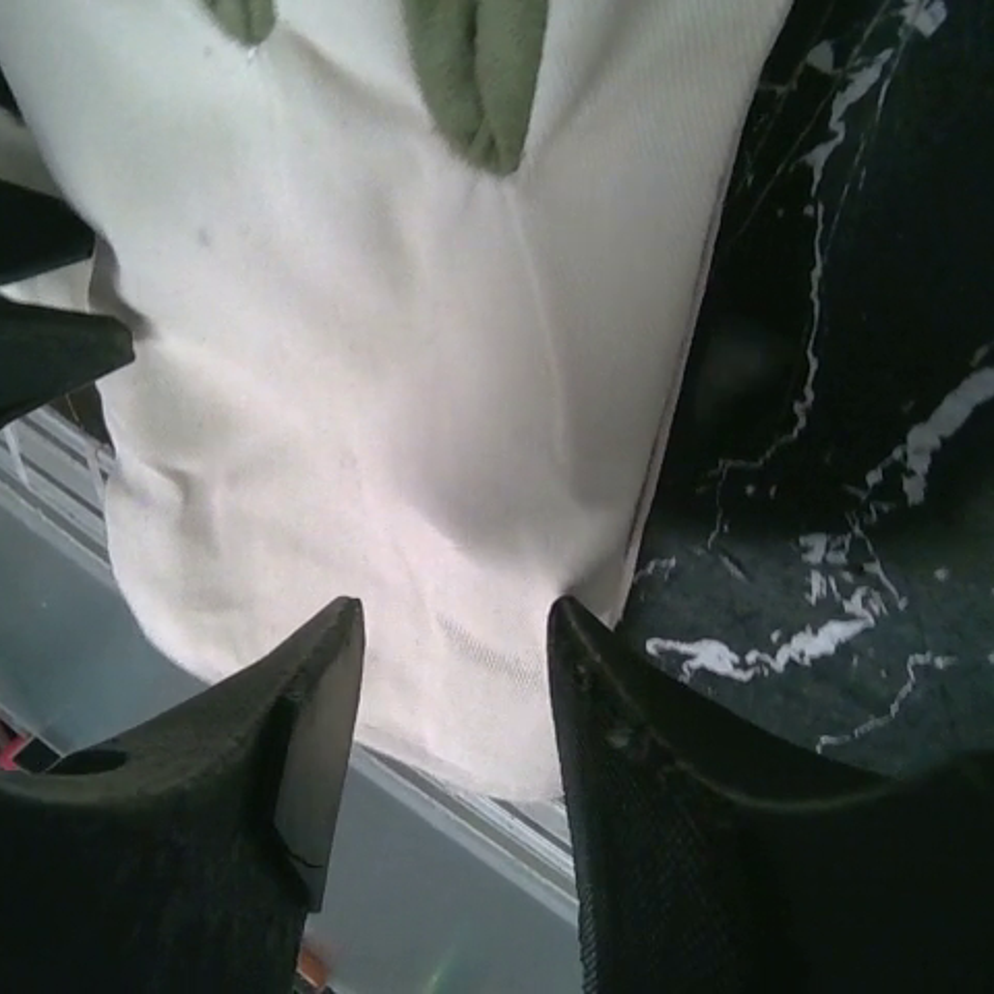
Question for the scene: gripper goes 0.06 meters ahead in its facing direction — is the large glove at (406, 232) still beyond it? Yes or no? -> No
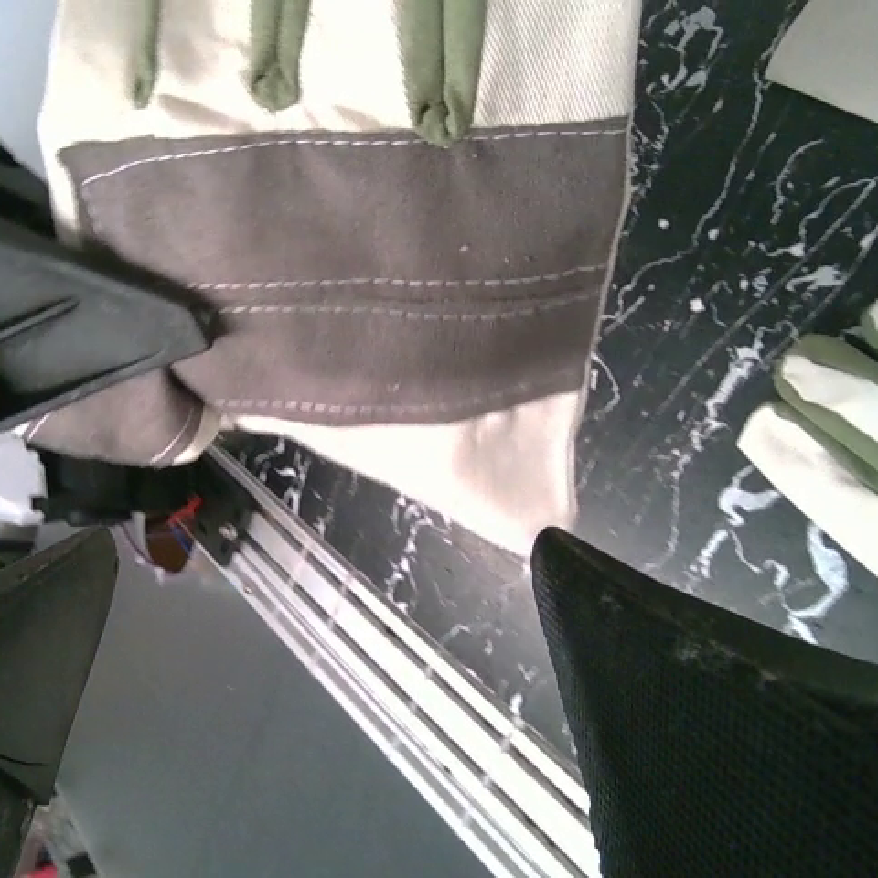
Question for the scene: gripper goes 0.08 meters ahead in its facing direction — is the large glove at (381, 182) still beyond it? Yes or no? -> No
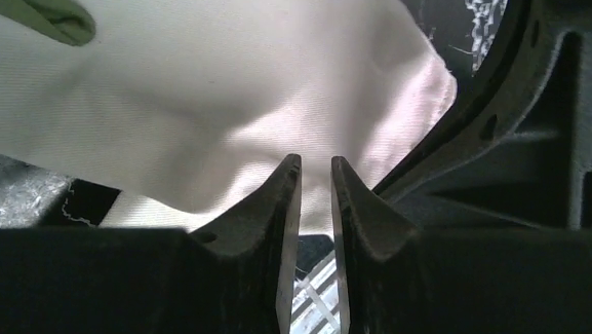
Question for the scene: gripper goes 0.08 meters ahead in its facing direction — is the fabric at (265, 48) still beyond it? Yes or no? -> No
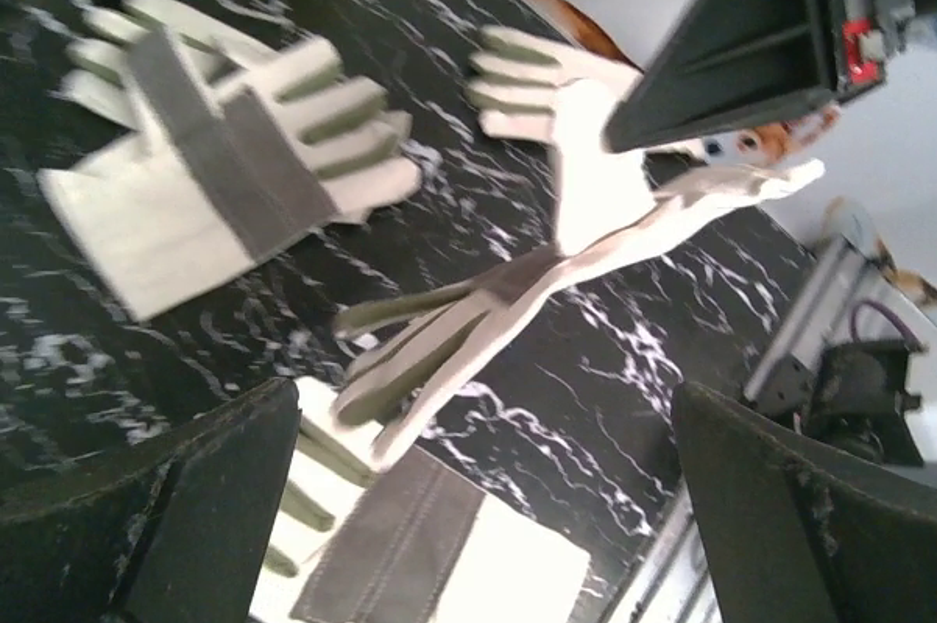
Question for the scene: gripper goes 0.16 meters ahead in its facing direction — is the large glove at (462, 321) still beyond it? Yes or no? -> No
